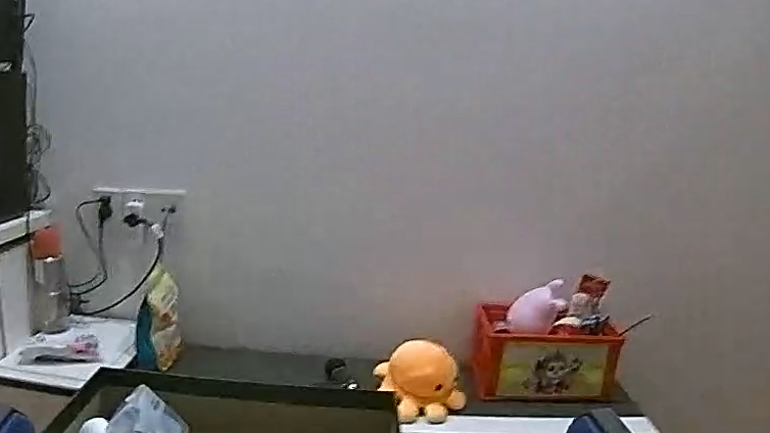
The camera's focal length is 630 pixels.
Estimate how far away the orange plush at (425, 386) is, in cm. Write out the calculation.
True span ~ 17.4 cm
Edges: (398, 347), (446, 416)
Span in the image = sqrt((446 - 398)**2 + (416 - 347)**2) = 84 px
Depth = focal length * true span / span in the image = 630 * 17.4 / 84 = 130.5 cm
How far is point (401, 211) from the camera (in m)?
1.461
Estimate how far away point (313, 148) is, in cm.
145.6
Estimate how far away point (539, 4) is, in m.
1.329
